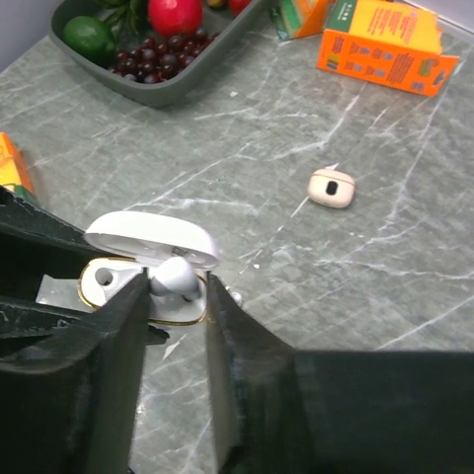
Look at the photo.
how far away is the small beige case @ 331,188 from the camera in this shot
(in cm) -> The depth is 46.3 cm.
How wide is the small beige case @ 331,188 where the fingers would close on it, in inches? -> I'd estimate 2.1 in.
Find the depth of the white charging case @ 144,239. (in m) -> I'd say 0.148 m.
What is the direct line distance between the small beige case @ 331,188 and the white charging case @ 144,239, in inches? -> About 14.6 in.
